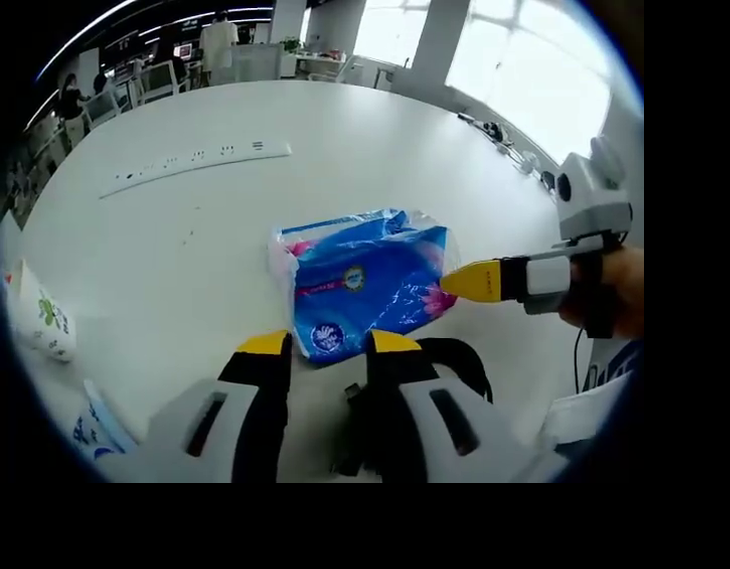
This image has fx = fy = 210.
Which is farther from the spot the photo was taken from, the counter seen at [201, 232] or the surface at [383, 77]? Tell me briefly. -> That would be the surface at [383, 77].
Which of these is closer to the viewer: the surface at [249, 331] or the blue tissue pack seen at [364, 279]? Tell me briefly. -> The surface at [249, 331], by the look of it.
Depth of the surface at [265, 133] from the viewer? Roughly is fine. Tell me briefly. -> Looks like 0.29 m.
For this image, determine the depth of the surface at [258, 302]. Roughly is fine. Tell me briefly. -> Depth: 0.13 m.
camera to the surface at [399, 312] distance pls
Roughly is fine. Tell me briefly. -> Approximately 0.14 m.
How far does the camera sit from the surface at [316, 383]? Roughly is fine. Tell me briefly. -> Close to 0.11 m.
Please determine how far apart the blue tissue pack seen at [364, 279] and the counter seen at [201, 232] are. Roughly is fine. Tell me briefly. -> Best guess: 0.14 m.
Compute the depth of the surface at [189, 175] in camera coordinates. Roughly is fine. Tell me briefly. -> Close to 0.20 m.
